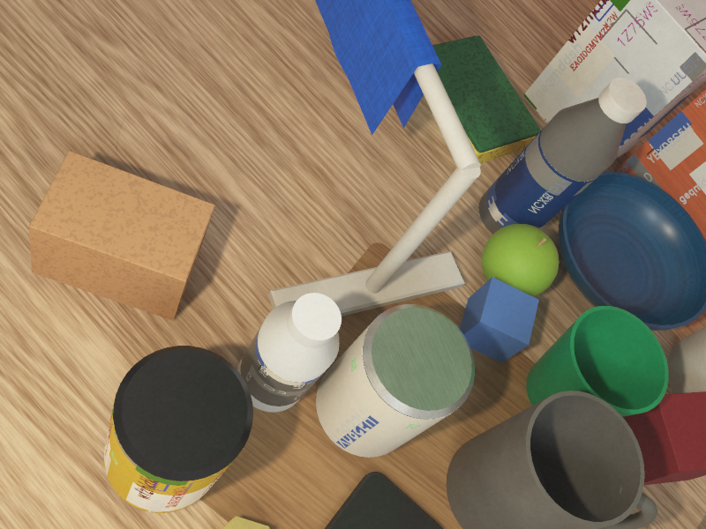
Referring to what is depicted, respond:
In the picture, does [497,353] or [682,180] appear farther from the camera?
[682,180]

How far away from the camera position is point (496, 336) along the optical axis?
23.21 inches

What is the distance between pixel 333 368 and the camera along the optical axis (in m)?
0.530

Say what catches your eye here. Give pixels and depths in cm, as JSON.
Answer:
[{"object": "bottle", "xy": [562, 159], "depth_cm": 57.8}, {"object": "cube", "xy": [499, 320], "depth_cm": 58.6}, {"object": "can", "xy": [395, 381], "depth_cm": 46.0}]

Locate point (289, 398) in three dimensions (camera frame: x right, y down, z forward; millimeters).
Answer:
(-42, 88, 514)

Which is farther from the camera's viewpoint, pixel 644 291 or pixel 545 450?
pixel 644 291

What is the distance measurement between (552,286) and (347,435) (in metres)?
0.252

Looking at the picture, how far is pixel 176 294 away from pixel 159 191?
0.068m

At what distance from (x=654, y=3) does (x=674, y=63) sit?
0.050 meters

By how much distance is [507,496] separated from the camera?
19.11 inches

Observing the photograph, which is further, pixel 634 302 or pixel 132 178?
pixel 634 302

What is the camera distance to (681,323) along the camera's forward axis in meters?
0.645

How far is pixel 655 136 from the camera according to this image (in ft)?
2.300

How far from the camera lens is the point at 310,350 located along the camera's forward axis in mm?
462

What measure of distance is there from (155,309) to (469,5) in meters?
0.469

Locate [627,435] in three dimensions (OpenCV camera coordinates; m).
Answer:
(0.174, 0.109, 0.495)

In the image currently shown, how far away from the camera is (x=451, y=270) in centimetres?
63.0

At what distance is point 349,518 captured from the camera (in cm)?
51.8
